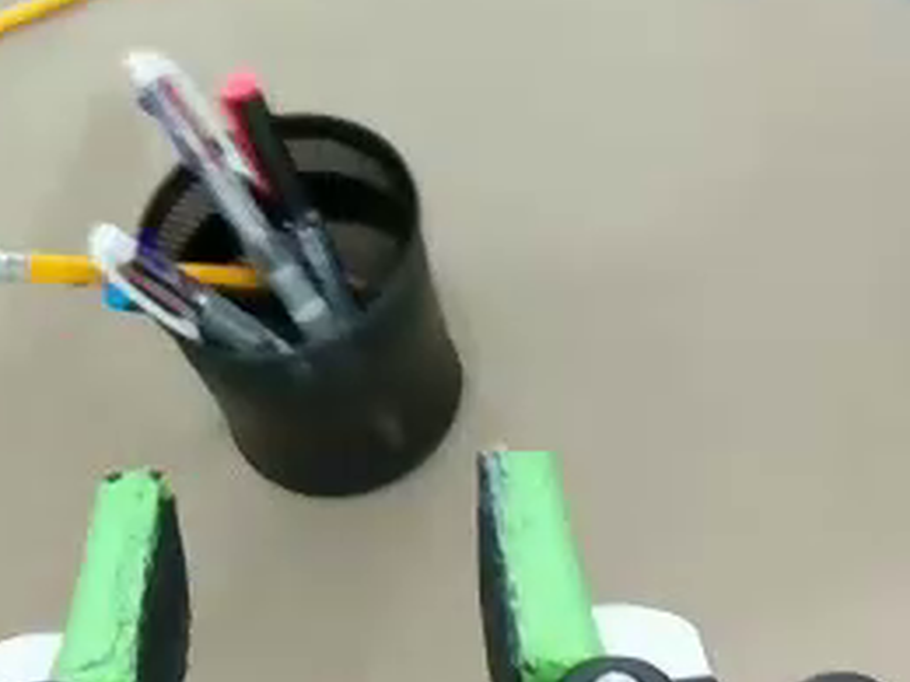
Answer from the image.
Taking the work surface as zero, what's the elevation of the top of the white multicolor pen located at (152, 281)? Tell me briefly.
It reaches 13.6 cm.
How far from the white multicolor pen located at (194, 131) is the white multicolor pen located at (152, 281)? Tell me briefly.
It comes to 5.6 cm.
